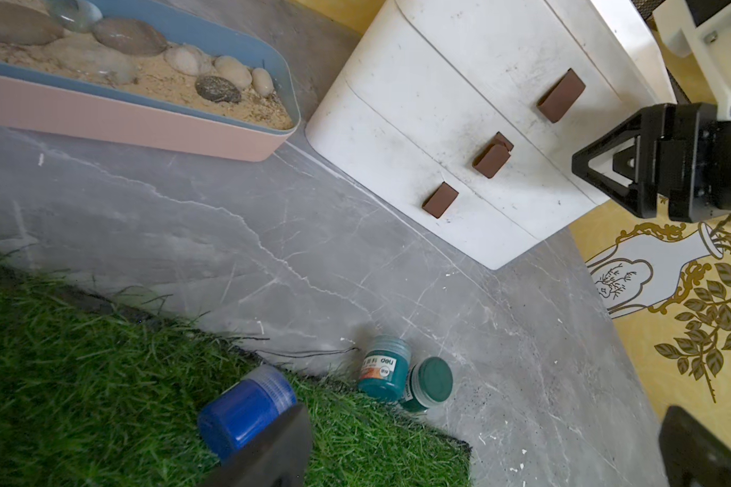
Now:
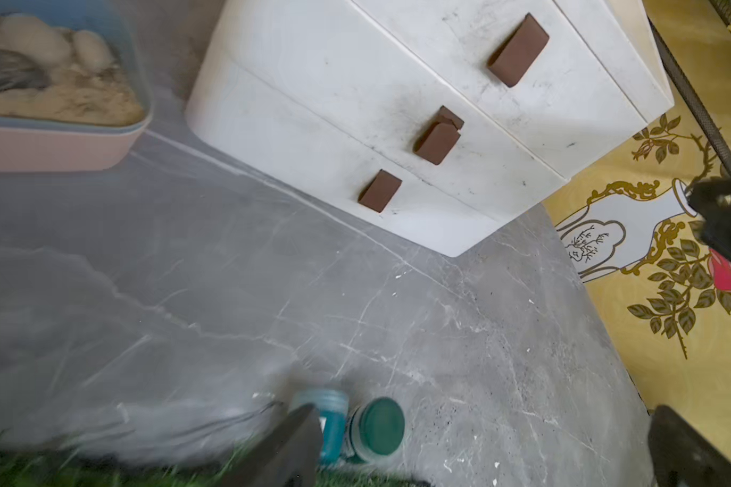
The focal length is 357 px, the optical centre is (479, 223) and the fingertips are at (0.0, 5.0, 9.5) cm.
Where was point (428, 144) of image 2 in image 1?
[484, 161]
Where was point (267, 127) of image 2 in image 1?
[365, 141]
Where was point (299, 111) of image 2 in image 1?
[391, 131]
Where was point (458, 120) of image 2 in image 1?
[510, 143]
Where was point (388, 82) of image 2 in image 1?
[460, 112]
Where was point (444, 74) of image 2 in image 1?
[502, 111]
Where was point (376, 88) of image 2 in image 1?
[450, 116]
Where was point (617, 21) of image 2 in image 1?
[641, 77]
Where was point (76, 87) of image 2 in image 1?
[254, 104]
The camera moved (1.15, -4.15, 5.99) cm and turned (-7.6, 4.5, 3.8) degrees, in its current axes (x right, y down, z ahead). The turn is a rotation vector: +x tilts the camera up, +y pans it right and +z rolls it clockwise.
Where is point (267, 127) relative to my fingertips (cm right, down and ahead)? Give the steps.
Match in image 1: (365, 141)
Lens distortion: small
Corrected for the turn = (365, 141) rotated by (7.6, -4.5, -3.8) degrees = (321, 95)
Parallax in x = 321 − 267 = 54 px
Pixels from centre = 321 − 479 = -158 px
Depth = (focal length × move right − pixels from centre × move ahead) / parallax = (357 × 1.15 − (-158) × 5.99) / 54 = (410.55 − (-946.42)) / 54 = 1356.97 / 54 = 25.1 cm
Right of the camera ≈ -14.9 cm
Down from the camera ≈ -6.4 cm
From the fingertips = (right, down, depth) − fingertips = (-14.9, -6.4, 25.1) − (0.0, 5.0, 9.5) = (-14.9, -11.4, 15.6) cm
Between the fingers? no
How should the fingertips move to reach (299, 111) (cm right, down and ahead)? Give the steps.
Match in image 1: (391, 131)
Lens distortion: small
Corrected for the turn = (391, 131) rotated by (7.6, -4.5, -3.8) degrees = (348, 83)
Parallax in x = 348 − 299 = 49 px
Pixels from centre = 348 − 479 = -131 px
Depth = (focal length × move right − pixels from centre × move ahead) / parallax = (357 × 1.15 − (-131) × 5.99) / 49 = (410.55 − (-784.69)) / 49 = 1195.24 / 49 = 24.4 cm
Right of the camera ≈ -12.3 cm
Down from the camera ≈ -7.2 cm
From the fingertips = (right, down, depth) − fingertips = (-12.3, -7.2, 24.4) − (0.0, 5.0, 9.5) = (-12.3, -12.2, 14.9) cm
Between the fingers? no
